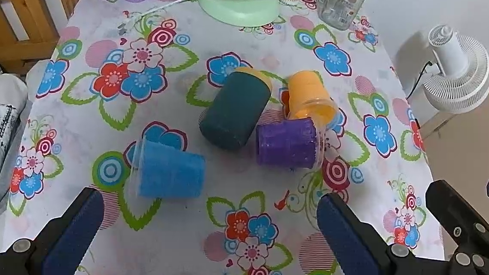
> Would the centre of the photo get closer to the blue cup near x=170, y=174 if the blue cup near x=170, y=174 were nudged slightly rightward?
yes
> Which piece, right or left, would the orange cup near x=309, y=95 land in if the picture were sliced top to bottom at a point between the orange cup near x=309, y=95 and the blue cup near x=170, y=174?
right
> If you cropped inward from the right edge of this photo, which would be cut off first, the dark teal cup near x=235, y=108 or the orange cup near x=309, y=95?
the orange cup
